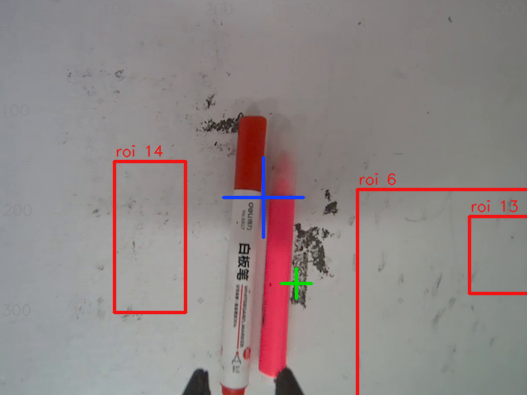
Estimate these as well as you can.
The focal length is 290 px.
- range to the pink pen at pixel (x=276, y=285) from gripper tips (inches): 2.9
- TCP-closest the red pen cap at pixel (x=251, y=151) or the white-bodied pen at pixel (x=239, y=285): white-bodied pen
